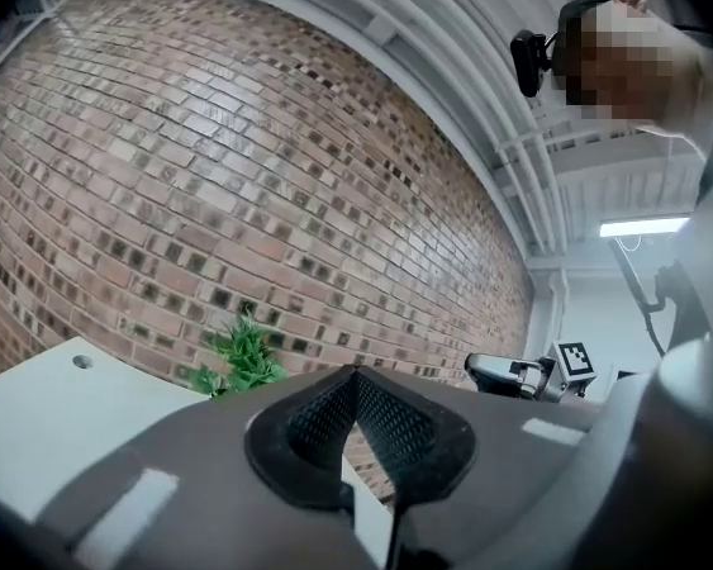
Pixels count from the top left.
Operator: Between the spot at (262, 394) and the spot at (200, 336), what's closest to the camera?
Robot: The spot at (262, 394)
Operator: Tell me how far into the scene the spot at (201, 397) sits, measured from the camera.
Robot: About 40.9 cm
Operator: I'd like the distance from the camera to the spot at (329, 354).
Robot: About 63.6 cm
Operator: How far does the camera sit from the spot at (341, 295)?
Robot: About 64.8 cm
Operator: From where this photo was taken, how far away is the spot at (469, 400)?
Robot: About 6.9 cm
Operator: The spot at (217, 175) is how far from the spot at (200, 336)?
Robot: About 45.5 cm
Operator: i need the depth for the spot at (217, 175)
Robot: About 42.0 cm
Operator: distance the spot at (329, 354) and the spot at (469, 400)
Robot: About 61.4 cm
